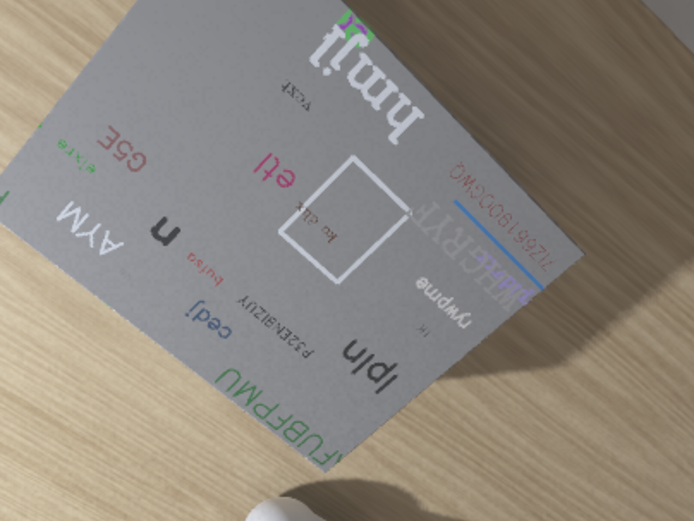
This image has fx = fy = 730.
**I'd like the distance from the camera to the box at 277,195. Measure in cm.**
about 26.8 centimeters

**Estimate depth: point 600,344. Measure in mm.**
about 385 millimeters

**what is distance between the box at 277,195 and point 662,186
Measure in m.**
about 0.191 meters

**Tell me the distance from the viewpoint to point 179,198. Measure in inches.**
about 10.4 inches

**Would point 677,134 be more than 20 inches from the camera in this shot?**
no

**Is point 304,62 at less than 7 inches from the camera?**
no

